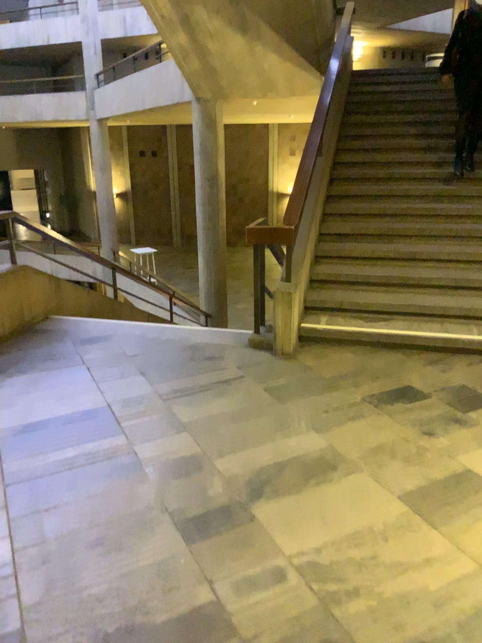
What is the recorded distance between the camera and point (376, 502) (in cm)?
228

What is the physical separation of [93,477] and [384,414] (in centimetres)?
161

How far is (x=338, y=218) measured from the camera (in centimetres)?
490

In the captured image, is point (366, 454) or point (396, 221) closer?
point (366, 454)

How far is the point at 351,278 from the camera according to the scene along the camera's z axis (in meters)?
4.50

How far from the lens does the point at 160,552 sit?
2.01 metres

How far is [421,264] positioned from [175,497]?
3.13 m

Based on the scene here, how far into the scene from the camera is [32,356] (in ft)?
12.9

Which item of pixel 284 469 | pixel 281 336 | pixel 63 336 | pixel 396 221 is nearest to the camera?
pixel 284 469

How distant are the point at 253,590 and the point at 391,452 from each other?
1111 millimetres

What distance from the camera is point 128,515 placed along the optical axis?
87.3 inches

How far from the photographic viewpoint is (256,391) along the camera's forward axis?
3.33 metres

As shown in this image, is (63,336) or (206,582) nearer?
(206,582)

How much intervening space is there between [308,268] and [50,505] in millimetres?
2956

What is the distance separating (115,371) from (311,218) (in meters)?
1.83

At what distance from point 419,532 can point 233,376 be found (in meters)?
1.68

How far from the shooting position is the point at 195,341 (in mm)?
4129

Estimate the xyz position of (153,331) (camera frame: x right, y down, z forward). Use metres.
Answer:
(-0.71, 0.14, 4.37)

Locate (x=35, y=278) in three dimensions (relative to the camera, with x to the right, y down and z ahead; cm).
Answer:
(-177, -31, 459)

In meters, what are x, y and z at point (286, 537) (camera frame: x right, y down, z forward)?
(0.18, 0.87, 2.08)

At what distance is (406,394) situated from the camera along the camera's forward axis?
3.27 metres

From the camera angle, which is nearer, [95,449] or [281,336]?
[95,449]

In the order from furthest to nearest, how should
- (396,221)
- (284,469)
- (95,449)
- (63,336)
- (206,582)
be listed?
(396,221), (63,336), (95,449), (284,469), (206,582)
